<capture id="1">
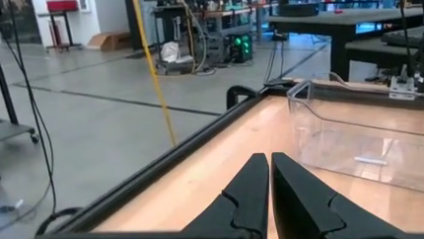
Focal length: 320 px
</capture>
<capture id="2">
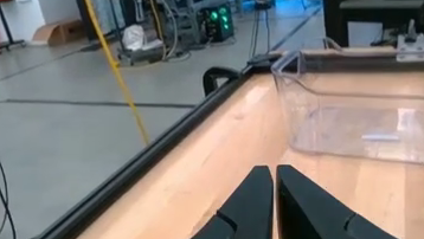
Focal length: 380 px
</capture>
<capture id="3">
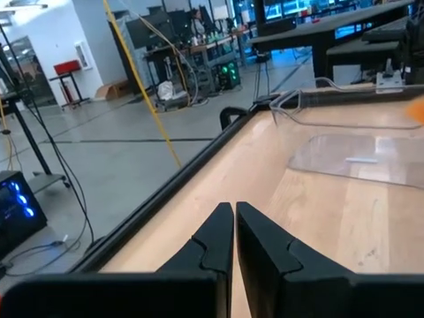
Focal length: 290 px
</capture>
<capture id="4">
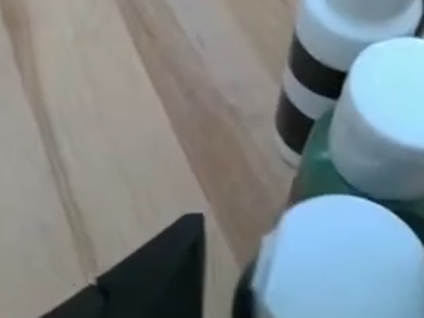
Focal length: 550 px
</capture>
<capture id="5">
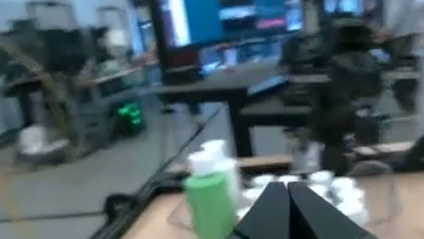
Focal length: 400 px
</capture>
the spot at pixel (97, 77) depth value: 5.00 metres
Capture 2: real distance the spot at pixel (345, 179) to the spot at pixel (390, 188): 0.05 metres
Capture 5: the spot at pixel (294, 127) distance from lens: 1.10 metres
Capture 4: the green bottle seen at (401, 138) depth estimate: 0.10 metres
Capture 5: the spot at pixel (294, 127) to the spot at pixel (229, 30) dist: 0.53 metres
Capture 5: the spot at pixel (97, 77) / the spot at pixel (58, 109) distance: 0.61 metres
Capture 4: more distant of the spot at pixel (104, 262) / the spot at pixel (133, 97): the spot at pixel (133, 97)
